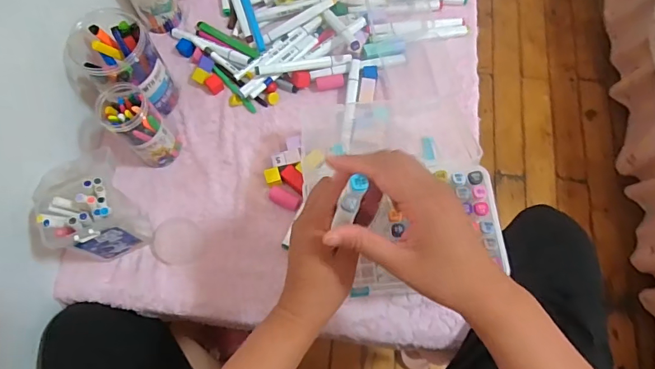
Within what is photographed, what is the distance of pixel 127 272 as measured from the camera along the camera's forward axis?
550 millimetres

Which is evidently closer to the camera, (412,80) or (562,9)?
(412,80)

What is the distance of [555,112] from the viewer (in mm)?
1183

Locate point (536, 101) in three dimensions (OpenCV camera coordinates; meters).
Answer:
(0.562, -0.225, 1.196)

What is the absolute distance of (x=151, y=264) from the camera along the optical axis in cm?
55.8

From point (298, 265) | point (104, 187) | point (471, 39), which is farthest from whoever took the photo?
point (471, 39)

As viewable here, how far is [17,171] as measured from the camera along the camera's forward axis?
1.547ft

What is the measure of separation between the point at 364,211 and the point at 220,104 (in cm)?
35.9

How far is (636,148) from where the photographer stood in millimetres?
982

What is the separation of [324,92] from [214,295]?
32.6cm

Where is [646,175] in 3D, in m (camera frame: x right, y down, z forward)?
(0.678, -0.019, 0.959)

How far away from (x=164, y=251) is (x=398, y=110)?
0.381m

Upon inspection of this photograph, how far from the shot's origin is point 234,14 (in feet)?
2.250

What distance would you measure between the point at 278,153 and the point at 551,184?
2.728 feet

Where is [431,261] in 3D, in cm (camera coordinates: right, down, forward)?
(7.2, 5.3, 30.3)

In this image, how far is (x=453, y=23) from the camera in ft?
2.210

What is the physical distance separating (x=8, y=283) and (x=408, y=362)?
76.4 centimetres

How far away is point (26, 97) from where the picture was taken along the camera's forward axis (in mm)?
479

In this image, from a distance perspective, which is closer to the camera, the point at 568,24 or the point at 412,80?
the point at 412,80

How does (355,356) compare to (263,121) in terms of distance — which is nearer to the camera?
(263,121)

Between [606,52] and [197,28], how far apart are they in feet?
3.766

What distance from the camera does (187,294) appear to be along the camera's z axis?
21.53 inches

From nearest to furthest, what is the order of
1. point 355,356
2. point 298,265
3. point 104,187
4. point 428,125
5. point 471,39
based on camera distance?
1. point 298,265
2. point 104,187
3. point 428,125
4. point 471,39
5. point 355,356
